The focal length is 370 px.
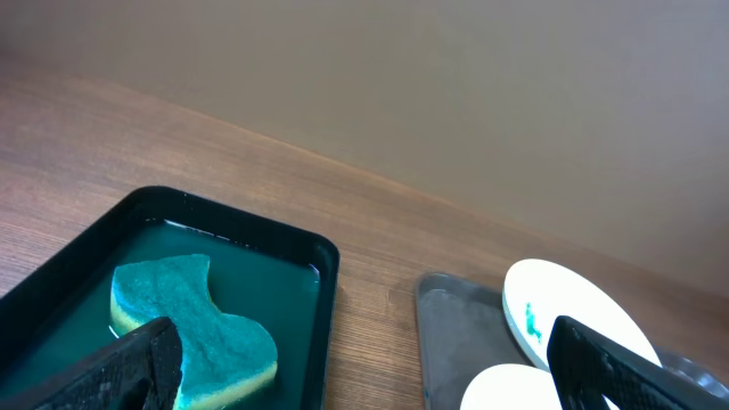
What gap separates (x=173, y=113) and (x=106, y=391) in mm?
546

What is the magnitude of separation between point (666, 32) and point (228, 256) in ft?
2.056

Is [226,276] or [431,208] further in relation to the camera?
[431,208]

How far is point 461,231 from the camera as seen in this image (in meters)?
0.558

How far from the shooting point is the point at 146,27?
50.7 cm

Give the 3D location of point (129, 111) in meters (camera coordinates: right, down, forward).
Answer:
(-0.319, -0.129, 0.496)

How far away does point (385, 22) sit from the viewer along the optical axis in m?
0.500

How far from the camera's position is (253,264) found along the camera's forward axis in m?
0.338

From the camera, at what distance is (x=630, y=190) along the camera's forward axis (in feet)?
2.057

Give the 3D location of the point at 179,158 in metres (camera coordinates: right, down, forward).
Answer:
(-0.226, -0.058, 0.447)

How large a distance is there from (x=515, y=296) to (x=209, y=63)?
512 mm

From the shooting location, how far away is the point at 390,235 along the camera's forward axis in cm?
47.6

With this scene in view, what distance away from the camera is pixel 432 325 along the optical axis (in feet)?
1.185

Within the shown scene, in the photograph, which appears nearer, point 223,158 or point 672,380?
point 672,380

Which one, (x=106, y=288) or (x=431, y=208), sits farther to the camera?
(x=431, y=208)

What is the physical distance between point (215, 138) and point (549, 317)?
490 mm

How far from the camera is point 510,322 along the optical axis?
1.224 feet

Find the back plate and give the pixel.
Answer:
(571,313)
